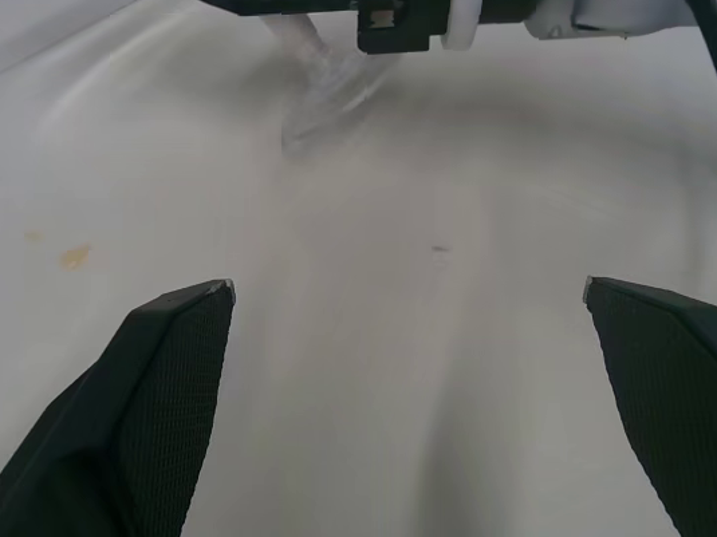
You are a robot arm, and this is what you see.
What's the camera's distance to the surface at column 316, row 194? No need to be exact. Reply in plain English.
Approximately 221 millimeters.

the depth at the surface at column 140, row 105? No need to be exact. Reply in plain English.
Estimated at 250 millimeters.

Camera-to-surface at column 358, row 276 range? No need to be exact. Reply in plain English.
Its depth is about 197 millimeters.

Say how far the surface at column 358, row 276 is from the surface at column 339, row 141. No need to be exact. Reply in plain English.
Approximately 78 millimeters.

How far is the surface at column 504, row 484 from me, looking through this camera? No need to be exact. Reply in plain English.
The surface at column 504, row 484 sits about 152 millimeters away.

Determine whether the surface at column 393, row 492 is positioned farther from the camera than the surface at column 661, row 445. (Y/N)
Y

